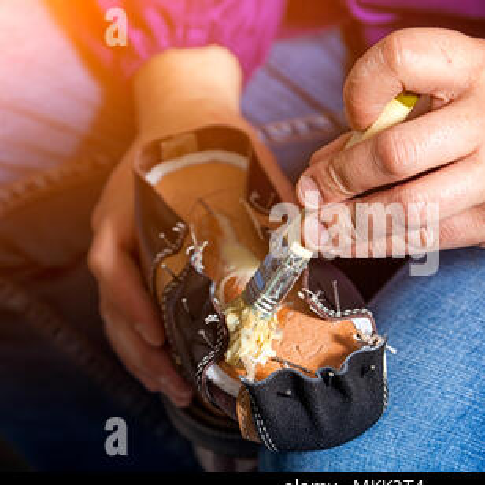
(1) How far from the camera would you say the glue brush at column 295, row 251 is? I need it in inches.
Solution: 18.3 inches
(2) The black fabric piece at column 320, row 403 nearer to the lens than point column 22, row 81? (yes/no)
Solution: yes
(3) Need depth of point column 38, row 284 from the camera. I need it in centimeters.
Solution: 68.6 centimeters
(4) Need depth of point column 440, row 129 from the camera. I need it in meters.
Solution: 0.448 meters
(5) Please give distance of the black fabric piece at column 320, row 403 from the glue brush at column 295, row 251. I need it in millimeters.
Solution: 67 millimeters
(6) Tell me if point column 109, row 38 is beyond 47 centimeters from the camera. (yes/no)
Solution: yes
